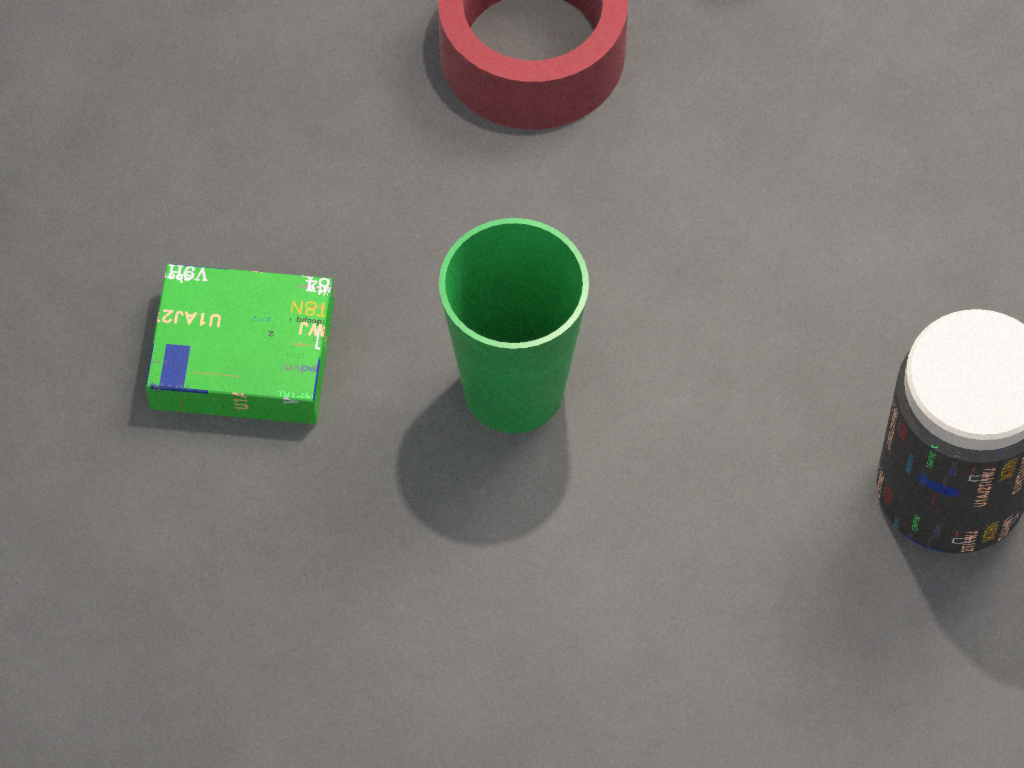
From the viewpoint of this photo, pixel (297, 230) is 1.82 metres away.
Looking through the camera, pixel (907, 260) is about 1.81 metres away.
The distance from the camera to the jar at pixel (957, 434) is 1.62 metres.
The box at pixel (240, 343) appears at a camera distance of 1.76 metres.
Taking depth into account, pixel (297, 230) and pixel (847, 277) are 0.30 metres apart.
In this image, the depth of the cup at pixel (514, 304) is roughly 1.75 metres.
